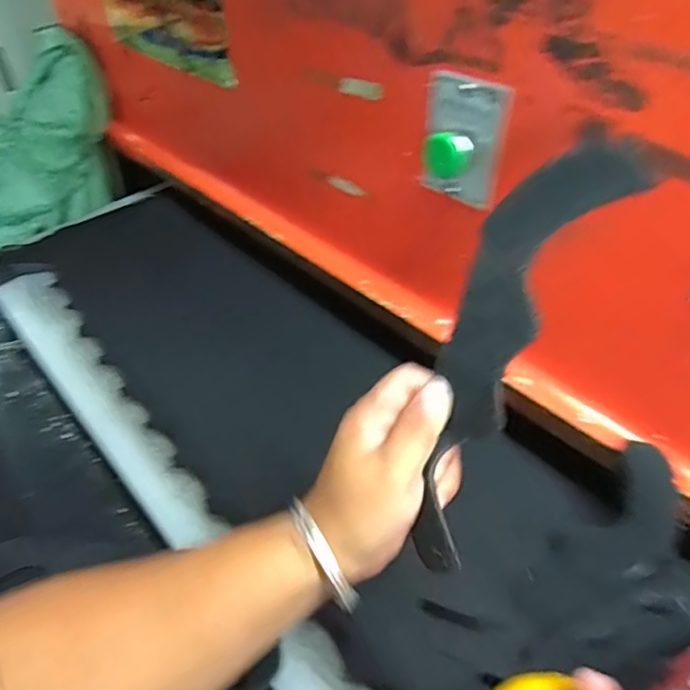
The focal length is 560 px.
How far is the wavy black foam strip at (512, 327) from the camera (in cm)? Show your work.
Edges: (618, 143), (413, 544)
Real size ≈ 23.2 cm
Size in the image = √((618 - 413)² + (544 - 143)²) = 450 px
Distance = focal length · real size / size in the image = 560 · 23.2 / 450 = 28.9 cm
